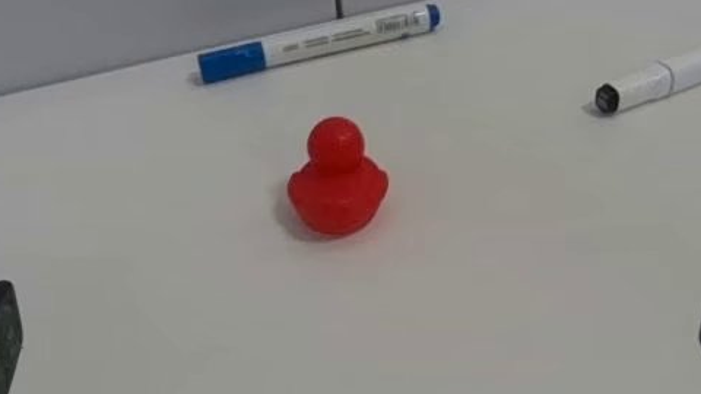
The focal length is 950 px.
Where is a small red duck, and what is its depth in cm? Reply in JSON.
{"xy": [339, 184], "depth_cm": 42.4}
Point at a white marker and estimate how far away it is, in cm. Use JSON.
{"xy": [671, 75], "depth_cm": 46.9}
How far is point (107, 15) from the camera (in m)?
0.568
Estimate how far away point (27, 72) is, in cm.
58.0
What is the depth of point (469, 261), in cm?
41.0
